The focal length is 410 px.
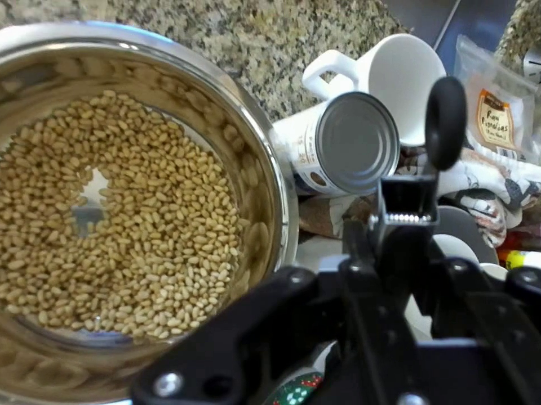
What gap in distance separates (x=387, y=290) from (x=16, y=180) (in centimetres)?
26.3

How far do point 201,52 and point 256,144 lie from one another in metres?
0.112

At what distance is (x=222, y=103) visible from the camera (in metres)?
0.300

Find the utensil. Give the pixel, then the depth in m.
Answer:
(444, 124), 0.116 m

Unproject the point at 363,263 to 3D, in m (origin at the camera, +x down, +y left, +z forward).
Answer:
(0.019, -0.029, 0.125)

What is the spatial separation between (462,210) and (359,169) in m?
0.170

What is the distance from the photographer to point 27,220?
29.5cm

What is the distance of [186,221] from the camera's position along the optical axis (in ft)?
1.111

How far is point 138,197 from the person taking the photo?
1.076ft

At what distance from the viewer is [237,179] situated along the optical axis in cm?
34.3

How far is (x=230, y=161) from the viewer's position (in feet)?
1.112

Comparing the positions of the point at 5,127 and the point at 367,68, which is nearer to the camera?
the point at 5,127

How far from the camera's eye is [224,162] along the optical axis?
345 mm

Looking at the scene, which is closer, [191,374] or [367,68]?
[191,374]

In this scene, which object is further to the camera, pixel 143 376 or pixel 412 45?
pixel 412 45

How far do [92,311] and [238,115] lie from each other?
180 millimetres

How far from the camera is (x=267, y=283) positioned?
0.384 feet

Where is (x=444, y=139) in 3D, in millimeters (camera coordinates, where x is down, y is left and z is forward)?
(-18, -51, 117)
